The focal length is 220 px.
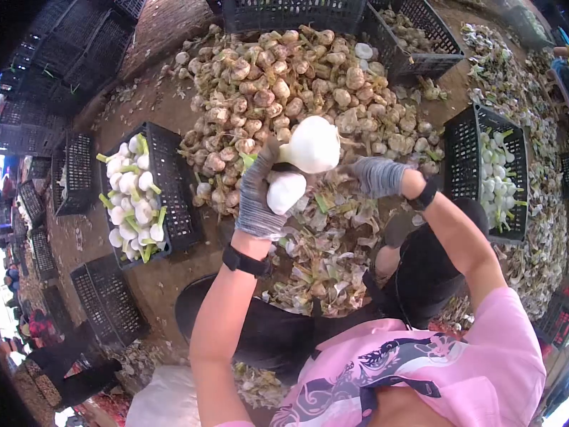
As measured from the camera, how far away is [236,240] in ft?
0.94

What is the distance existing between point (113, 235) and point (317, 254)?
2.410 ft

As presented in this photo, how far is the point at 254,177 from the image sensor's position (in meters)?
0.26

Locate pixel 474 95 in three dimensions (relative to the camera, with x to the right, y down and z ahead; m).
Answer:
(0.842, -0.553, 0.589)

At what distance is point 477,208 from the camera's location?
1.502 ft

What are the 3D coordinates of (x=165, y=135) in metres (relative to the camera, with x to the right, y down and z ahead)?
(-0.441, -0.287, 0.682)

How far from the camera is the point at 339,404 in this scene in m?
0.17

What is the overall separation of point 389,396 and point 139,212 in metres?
0.72

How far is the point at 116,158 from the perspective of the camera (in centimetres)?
59.0

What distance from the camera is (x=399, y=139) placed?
23.60 inches

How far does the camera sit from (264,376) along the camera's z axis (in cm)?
70.3

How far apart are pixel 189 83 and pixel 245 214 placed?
2.825 ft

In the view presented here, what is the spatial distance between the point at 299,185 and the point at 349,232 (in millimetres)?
514

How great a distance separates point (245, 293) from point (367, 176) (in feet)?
0.84

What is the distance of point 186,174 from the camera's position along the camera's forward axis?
760mm

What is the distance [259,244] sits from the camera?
29.3 cm

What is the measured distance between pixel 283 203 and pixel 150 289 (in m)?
0.96

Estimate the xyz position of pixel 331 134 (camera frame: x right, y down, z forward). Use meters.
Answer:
(0.051, -0.089, 0.228)
